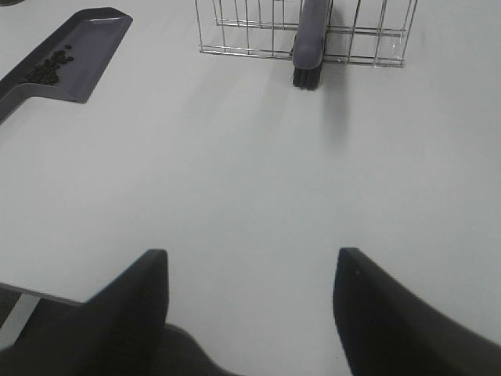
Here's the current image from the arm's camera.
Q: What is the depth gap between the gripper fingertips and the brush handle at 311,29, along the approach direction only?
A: 0.303m along the approach axis.
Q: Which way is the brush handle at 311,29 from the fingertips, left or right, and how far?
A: Best guess: 0.066m right.
